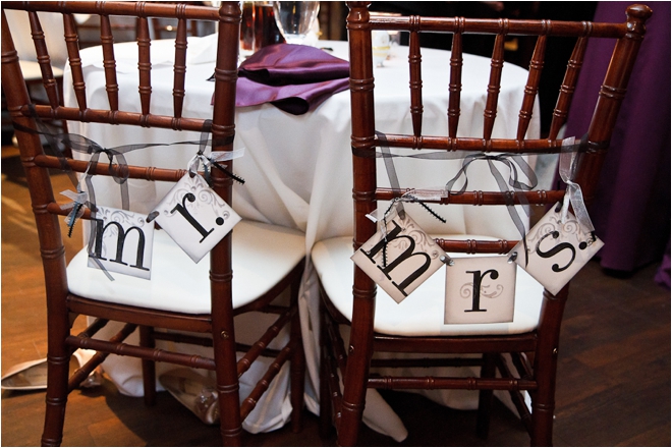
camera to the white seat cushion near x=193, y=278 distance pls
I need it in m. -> Estimated at 1.896 m.
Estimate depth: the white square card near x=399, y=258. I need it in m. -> Around 1.617 m.
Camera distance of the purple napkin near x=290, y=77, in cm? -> 194.2 cm, roughly.
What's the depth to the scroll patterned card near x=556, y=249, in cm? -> Around 162.7 cm.
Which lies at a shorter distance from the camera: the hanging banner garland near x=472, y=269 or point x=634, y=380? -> I'd say the hanging banner garland near x=472, y=269.
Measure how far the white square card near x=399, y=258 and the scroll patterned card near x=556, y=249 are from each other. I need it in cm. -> Roughly 27.5 cm in a straight line.
